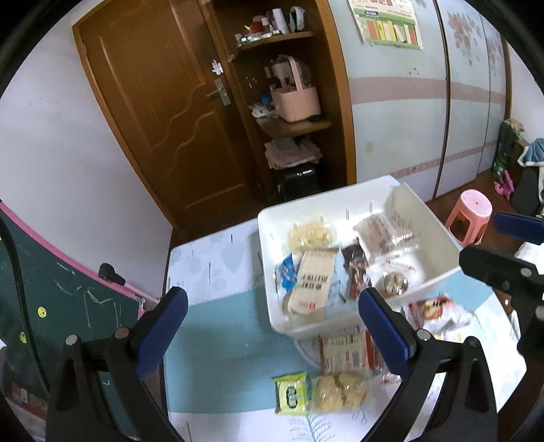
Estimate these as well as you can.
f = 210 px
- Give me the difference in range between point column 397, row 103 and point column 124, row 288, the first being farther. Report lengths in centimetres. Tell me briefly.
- Around 14.6 centimetres deeper.
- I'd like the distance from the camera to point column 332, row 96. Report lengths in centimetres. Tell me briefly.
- 69.9 centimetres or so.
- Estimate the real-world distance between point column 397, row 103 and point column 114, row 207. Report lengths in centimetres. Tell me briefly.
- That's roughly 158.4 centimetres.
